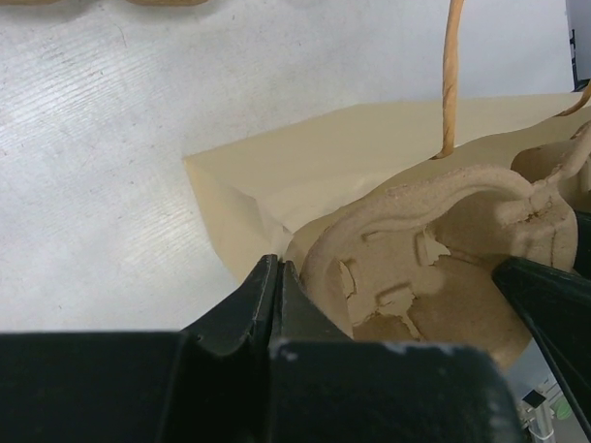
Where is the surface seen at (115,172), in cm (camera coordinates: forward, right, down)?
(35.7, -17.0, -4.7)

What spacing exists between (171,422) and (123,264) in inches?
15.11

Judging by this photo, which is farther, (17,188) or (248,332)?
(17,188)

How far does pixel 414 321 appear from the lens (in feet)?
0.634

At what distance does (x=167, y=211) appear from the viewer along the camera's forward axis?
0.385 metres

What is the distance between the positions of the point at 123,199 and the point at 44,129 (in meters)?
0.088

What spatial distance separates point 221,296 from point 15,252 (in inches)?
7.93

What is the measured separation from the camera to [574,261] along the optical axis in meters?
0.165

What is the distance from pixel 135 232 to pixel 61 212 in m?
0.067

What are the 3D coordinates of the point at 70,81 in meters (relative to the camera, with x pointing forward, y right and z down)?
(0.325, -0.196, -0.121)

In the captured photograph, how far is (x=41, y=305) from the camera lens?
359mm

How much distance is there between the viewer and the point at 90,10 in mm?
319

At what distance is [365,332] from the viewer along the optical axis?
0.627ft

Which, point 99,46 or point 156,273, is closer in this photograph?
point 99,46

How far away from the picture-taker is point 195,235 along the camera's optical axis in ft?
1.320

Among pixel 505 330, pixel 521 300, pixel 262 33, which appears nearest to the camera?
pixel 521 300

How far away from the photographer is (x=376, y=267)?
187 mm

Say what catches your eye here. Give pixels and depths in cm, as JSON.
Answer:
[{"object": "carrier", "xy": [438, 267], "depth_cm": 19.0}]
